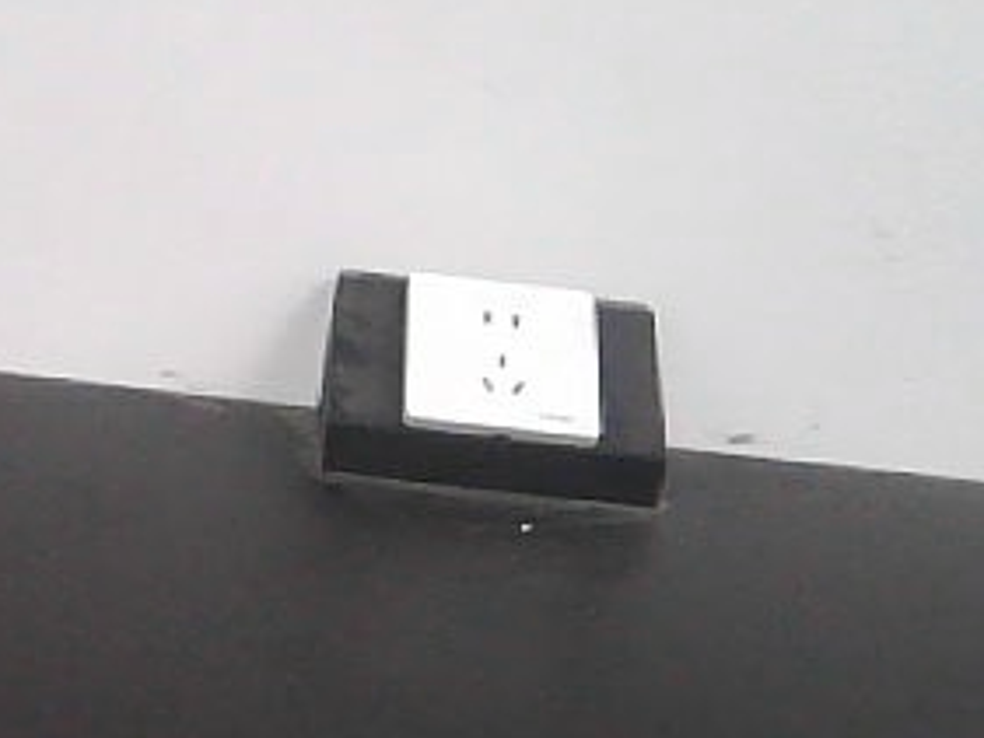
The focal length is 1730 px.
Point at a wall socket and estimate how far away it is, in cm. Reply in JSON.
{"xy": [499, 358], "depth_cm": 75.4}
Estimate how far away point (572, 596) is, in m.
0.643
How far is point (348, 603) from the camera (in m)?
0.613
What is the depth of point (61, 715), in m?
0.511
